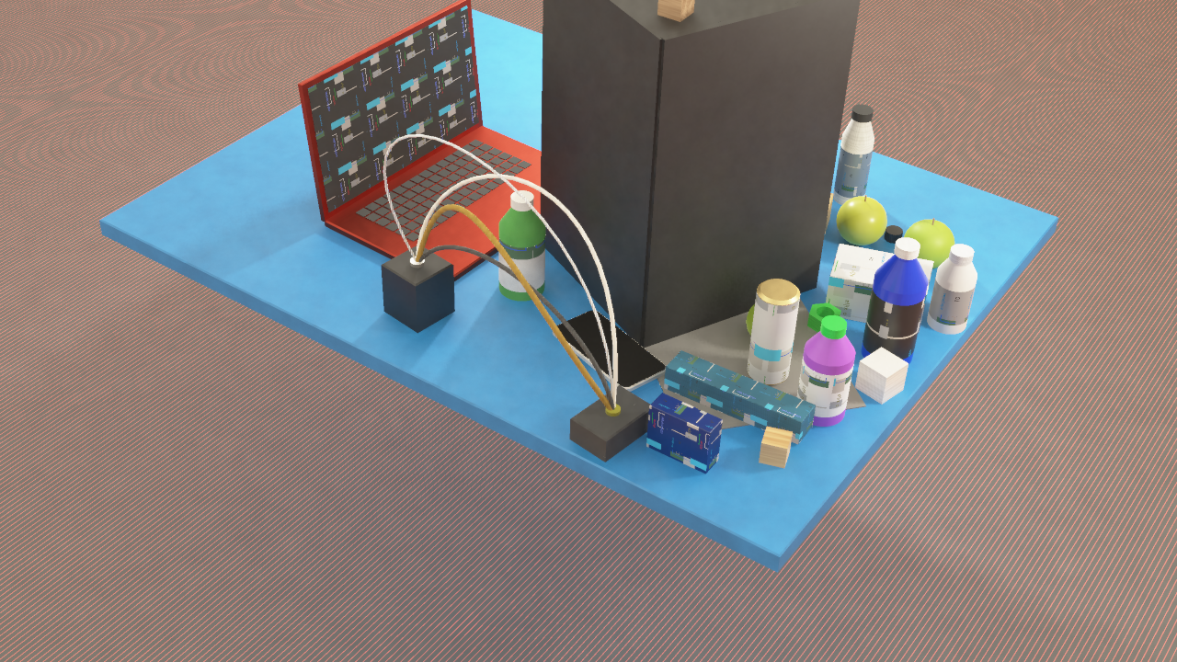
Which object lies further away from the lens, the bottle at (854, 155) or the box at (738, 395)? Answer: the bottle
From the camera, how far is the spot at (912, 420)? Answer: 9.5 feet
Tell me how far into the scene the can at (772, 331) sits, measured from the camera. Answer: 6.2 feet
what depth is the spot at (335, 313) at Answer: 6.7 feet
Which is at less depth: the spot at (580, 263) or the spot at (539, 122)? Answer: the spot at (580, 263)
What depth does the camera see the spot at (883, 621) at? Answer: 8.2 feet
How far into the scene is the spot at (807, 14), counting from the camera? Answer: 6.0 feet
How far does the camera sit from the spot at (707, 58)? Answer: 5.8 feet
